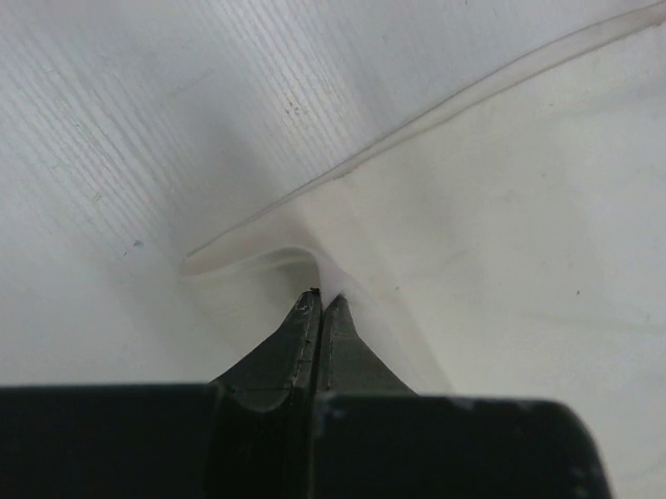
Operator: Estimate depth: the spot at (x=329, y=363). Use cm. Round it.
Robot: 9cm
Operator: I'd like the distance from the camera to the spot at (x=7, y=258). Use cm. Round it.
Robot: 18cm
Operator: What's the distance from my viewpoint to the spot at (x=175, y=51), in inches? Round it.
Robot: 7in
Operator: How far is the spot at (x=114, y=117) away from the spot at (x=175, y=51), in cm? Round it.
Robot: 3cm
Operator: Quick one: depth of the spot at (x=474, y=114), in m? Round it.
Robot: 0.20m
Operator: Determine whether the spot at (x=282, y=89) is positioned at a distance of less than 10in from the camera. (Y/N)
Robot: Y
